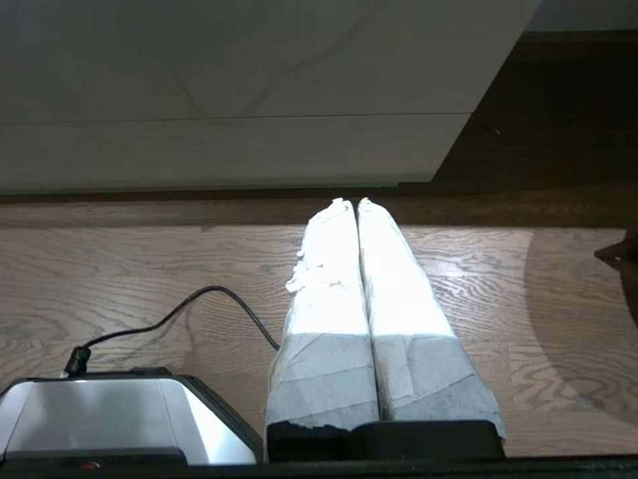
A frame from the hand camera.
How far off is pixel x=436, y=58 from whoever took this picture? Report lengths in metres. It's 0.465 metres away.
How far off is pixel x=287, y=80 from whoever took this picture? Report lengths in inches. The depth is 19.7 inches.
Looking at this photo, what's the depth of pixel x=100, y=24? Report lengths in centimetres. The depth is 41.2 centimetres.
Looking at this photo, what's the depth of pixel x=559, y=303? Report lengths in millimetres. 833 millimetres, roughly.
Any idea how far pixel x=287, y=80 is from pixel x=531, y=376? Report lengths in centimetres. Just about 69.0 centimetres.
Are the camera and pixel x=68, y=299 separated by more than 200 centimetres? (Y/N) N
